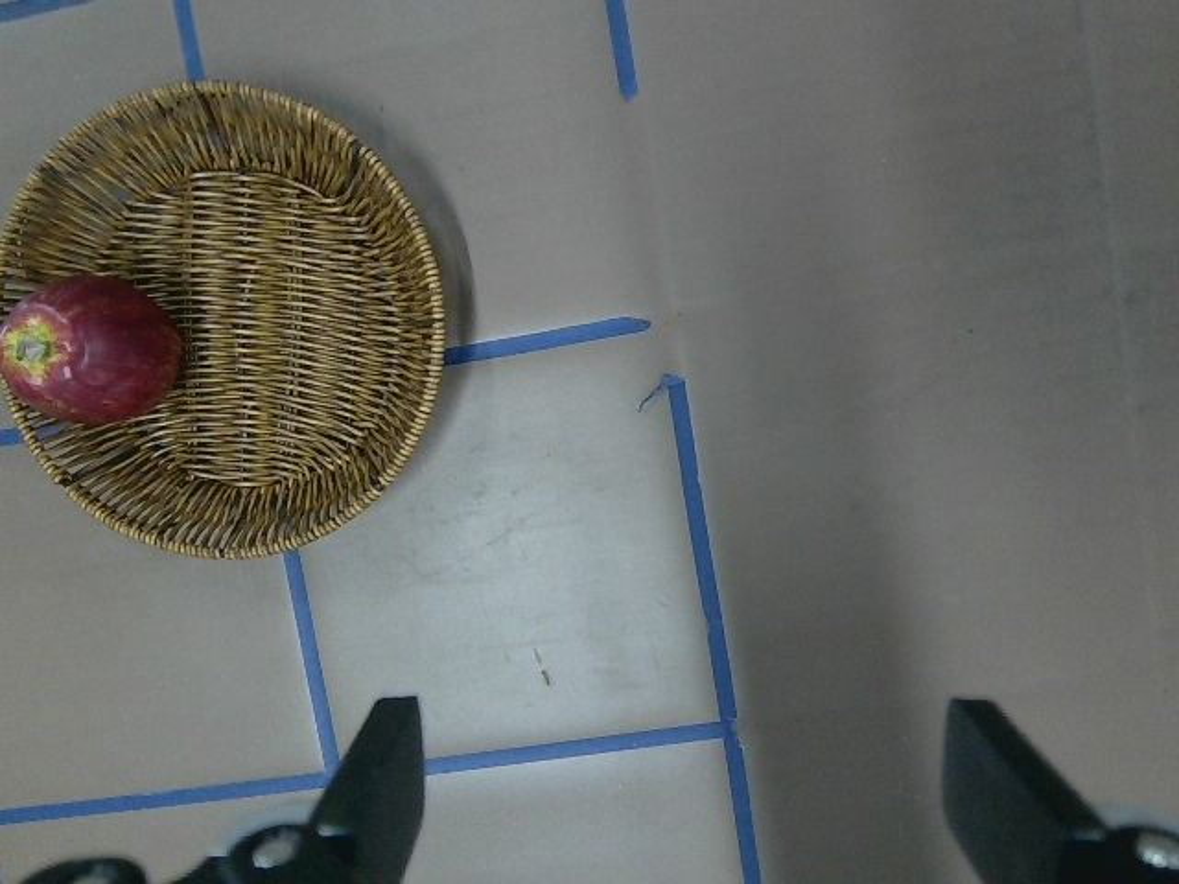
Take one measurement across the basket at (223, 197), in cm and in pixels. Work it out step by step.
Actual span ~ 25.2 cm
Edge pixels: (221, 83), (221, 557)
Apparent span = 557 - 83 = 474 px
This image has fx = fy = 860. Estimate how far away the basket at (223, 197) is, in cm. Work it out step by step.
Depth = focal length * actual span / apparent span = 860 * 25.2 / 474 = 45.7 cm
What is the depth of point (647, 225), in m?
0.47
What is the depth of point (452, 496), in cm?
49.7
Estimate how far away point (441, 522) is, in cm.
49.9
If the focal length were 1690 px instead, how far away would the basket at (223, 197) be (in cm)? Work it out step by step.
Depth = focal length * actual span / apparent span = 1690 * 25.2 / 474 = 89.8 cm
